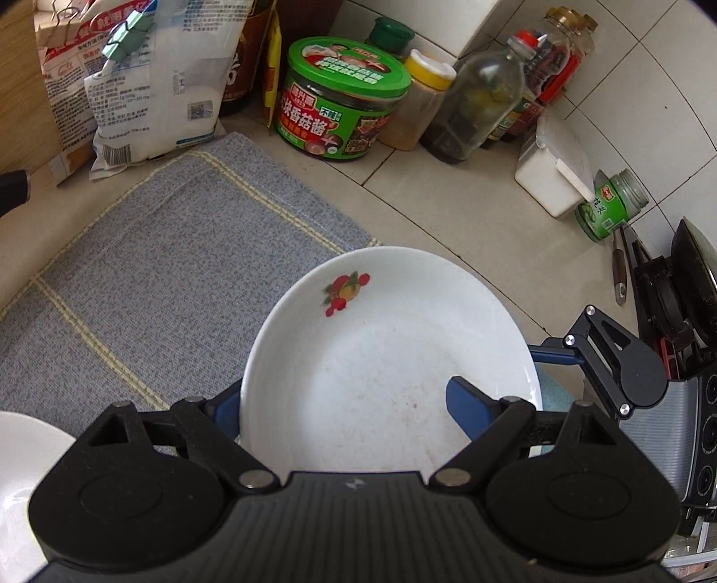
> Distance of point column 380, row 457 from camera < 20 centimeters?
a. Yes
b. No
a. Yes
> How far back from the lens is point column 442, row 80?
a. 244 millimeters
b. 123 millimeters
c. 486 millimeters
a. 244 millimeters
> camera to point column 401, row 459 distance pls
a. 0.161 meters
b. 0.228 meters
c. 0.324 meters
a. 0.161 meters
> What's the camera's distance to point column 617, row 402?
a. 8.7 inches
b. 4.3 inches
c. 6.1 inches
c. 6.1 inches
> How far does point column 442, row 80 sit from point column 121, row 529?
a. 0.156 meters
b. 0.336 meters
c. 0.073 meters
b. 0.336 meters
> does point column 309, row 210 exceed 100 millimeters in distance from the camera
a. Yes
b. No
a. Yes
